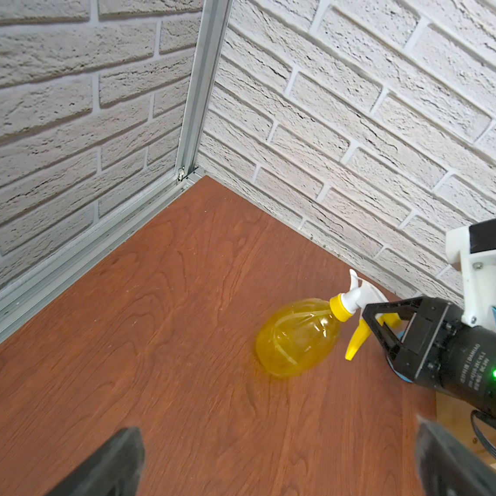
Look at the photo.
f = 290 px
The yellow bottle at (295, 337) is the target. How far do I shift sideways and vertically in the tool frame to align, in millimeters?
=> right by 18; down by 155
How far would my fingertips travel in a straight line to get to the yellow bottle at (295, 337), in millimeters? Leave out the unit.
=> 284
